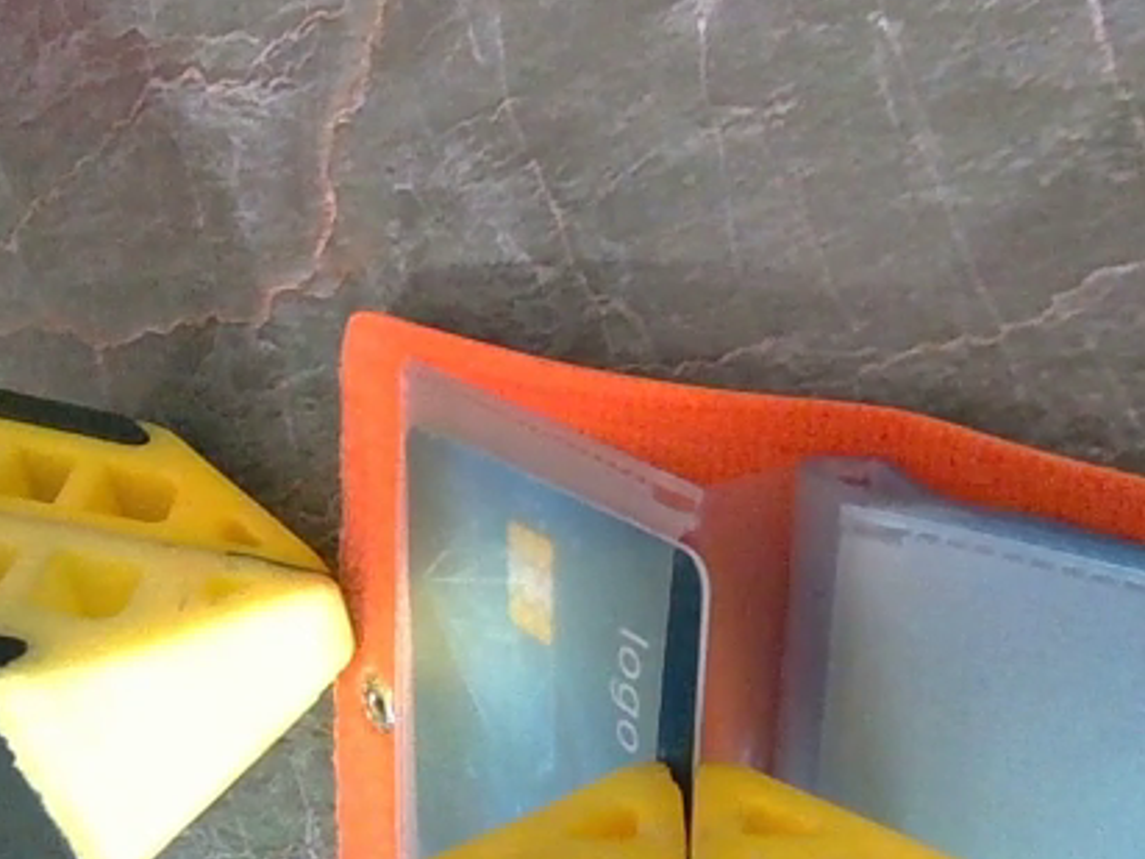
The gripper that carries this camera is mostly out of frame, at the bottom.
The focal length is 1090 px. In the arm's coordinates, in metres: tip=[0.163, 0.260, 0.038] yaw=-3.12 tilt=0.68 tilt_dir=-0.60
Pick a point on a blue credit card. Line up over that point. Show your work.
Blue credit card: pixel (557, 615)
Going straight down, the gripper lands at: (766, 775)
Error right in the picture ≈ -0.019 m
Error up in the picture ≈ 0.014 m
Picture right, in the arm's axes = (cos(yaw), sin(yaw)) = (cos(-3.12), sin(-3.12)) = (-1.000, -0.022)
Picture up, in the arm's axes = (-sin(yaw), cos(yaw)) = (0.022, -1.000)
Move = error right · picture right + error up · picture up = -0.019 · (-1.000, -0.022) + 0.014 · (0.022, -1.000) = (0.019, -0.014) m
Target = tip + move = (0.163, 0.260) + (0.019, -0.014) = (0.182, 0.246) m
Length of the move = √(0.019² + (-0.014)²) = 0.024 m
Lined up before the move (within 0.02 m)? 0.024 ≥ 0.02, so no
